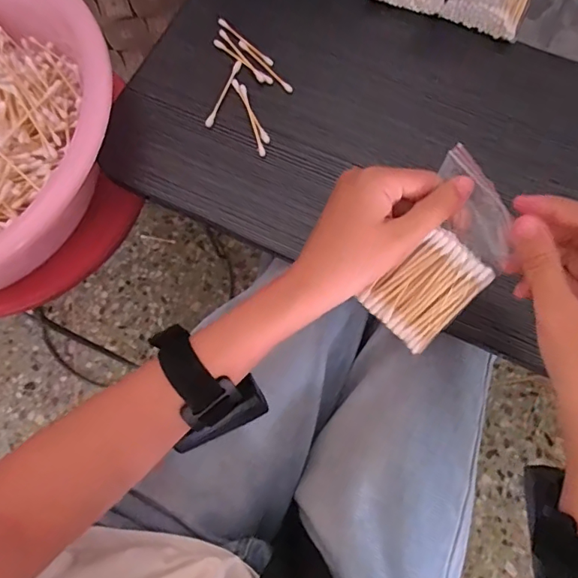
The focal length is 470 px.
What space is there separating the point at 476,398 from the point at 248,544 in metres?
0.21

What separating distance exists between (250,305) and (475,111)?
0.895ft

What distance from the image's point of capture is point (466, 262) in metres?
0.29

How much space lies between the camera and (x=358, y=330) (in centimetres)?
40.1

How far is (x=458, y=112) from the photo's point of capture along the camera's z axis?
40.6 cm

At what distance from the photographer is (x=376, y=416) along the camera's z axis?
1.204ft

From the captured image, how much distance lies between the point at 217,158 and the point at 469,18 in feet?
0.84

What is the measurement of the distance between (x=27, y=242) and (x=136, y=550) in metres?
0.23

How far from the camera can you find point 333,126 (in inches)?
15.90

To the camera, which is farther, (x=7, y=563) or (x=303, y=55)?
(x=303, y=55)

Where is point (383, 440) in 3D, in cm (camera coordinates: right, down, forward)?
(7.1, 11.4, 35.5)

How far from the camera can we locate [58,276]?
0.44m

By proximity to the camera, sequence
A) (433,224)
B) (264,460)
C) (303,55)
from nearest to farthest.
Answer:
(433,224), (264,460), (303,55)

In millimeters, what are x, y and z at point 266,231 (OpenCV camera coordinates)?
(-18, -46, 379)

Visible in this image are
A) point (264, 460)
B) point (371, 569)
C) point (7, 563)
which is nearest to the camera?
point (7, 563)

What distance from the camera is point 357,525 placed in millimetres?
341

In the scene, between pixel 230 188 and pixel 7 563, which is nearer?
pixel 7 563

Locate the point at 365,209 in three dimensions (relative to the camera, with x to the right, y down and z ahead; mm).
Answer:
(46, -47, 281)

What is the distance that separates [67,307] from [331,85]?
27.20 inches

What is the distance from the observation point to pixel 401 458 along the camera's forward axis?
0.35 meters

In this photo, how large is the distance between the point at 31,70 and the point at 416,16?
1.137 feet

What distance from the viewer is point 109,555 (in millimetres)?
331

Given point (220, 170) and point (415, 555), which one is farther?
point (220, 170)
